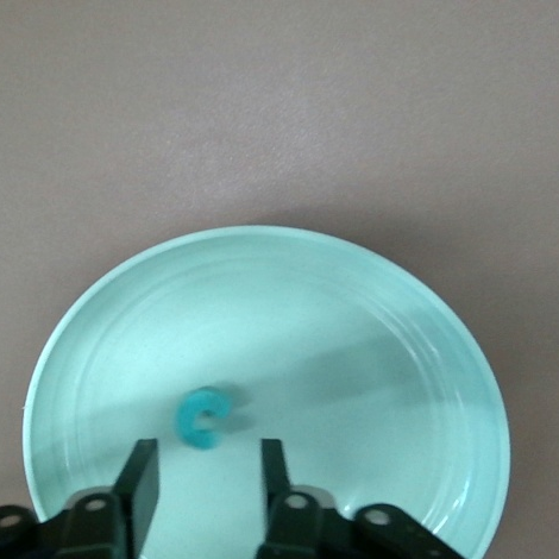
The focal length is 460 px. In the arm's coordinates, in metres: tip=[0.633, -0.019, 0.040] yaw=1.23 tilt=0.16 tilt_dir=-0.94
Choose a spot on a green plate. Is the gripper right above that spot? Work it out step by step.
Green plate: at (337, 356)
Going straight down, the gripper lands at: (219, 418)
Error right in the picture: about 0.049 m
Error up in the picture: about 0.028 m
Picture right, in the arm's axes = (cos(yaw), sin(yaw)) = (cos(1.23), sin(1.23)) = (0.334, 0.942)
Picture up, in the arm's axes = (-sin(yaw), cos(yaw)) = (-0.942, 0.334)
Move = error right * picture right + error up * picture up = 0.049 * (0.334, 0.942) + 0.028 * (-0.942, 0.334) = (-0.010, 0.056) m
Target = tip + move = (0.633, -0.019) + (-0.010, 0.056) = (0.623, 0.037) m
Length of the move = sqrt((-0.010)^2 + 0.056^2) = 0.057 m
Lined up (within 0.02 m)? 0.057 >= 0.02, so no
